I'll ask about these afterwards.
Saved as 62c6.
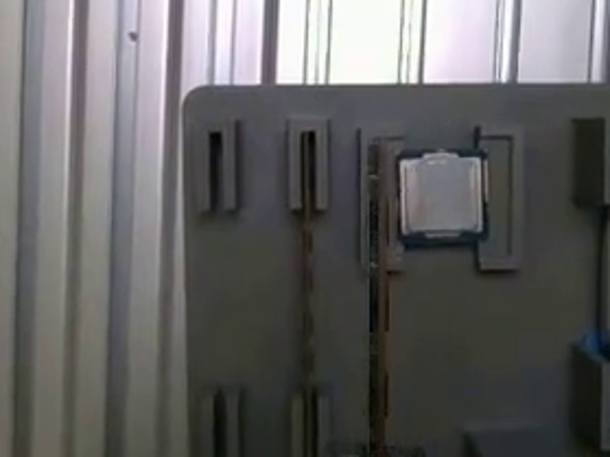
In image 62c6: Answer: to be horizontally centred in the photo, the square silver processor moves left.
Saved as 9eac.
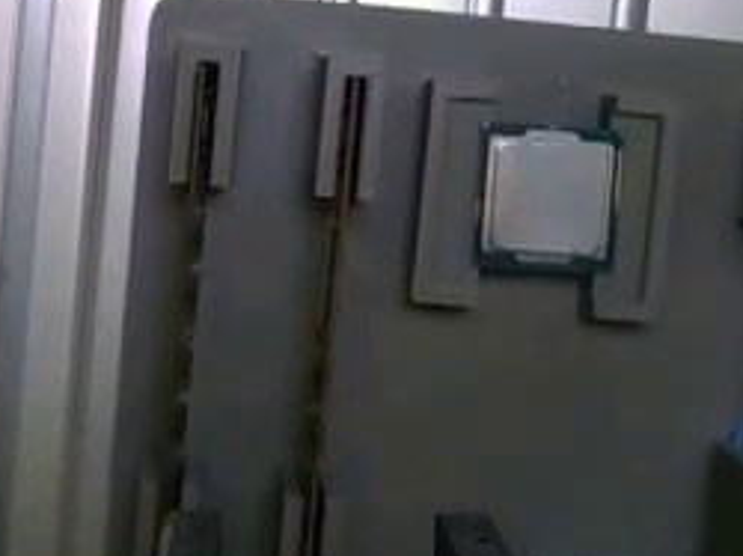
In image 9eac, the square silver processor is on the right.
